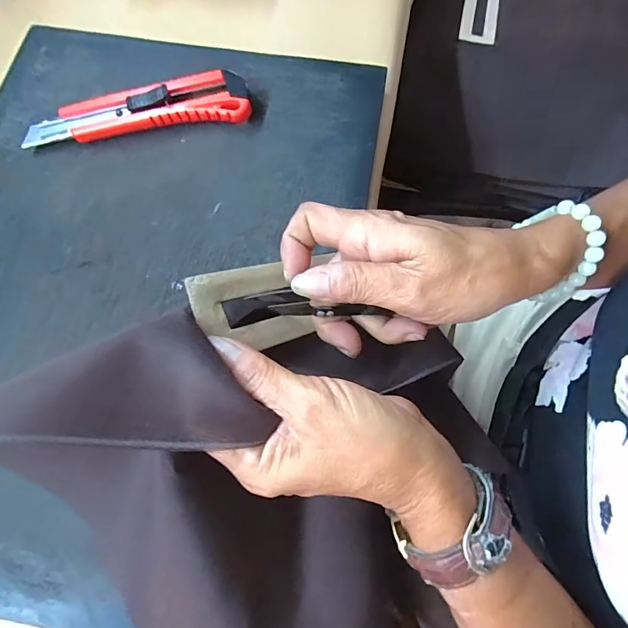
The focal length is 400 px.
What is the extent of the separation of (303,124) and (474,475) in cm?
25.6

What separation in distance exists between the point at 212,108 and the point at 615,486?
0.319 m

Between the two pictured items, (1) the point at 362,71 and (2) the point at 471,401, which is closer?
(1) the point at 362,71

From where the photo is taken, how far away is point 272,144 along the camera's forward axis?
293mm

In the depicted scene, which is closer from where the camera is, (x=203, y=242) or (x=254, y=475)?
(x=254, y=475)

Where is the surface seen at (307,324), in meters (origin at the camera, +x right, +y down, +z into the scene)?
(-0.003, 0.006, 0.215)

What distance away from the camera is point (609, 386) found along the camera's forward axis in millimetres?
194

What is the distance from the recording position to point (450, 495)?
16.3 cm

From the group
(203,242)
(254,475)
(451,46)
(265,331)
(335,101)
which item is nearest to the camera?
(254,475)

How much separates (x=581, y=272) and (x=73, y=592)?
31.2cm

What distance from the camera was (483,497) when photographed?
179 millimetres

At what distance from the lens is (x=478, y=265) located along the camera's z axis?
17.3 cm

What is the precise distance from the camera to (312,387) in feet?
0.528

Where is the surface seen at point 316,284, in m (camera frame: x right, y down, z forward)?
(0.001, -0.013, 0.184)

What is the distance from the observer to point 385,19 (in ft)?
1.247

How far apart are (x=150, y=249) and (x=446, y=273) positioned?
196 mm

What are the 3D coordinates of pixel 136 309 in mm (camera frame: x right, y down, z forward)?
(-115, -3, 258)

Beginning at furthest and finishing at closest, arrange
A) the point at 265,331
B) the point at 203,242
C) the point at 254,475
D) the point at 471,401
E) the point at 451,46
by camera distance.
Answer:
the point at 451,46 → the point at 471,401 → the point at 203,242 → the point at 265,331 → the point at 254,475

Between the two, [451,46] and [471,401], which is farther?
[451,46]

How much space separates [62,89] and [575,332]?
0.419m

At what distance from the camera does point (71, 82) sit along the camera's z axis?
30.6 centimetres

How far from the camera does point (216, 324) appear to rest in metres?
0.180
